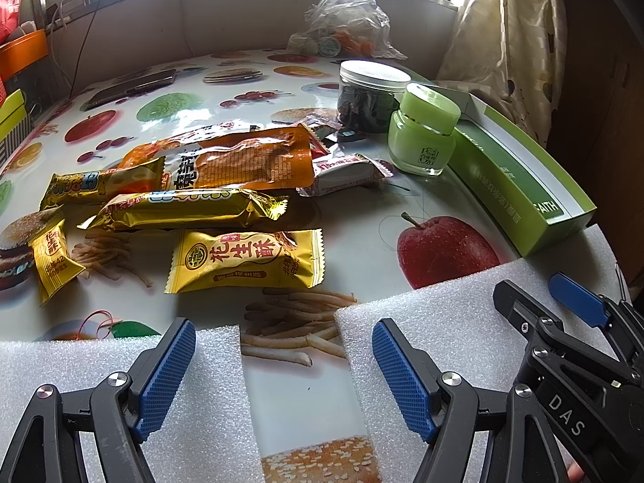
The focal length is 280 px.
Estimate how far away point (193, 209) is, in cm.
15.0
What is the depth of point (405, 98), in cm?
16.9
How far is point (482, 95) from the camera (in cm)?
48.8
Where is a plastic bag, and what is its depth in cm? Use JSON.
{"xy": [342, 20], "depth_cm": 40.1}
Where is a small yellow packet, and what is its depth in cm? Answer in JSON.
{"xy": [54, 259], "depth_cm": 12.9}
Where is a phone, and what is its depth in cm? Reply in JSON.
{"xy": [130, 87], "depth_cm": 35.6}
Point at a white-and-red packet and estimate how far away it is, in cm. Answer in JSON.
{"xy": [347, 173], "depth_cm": 17.7}
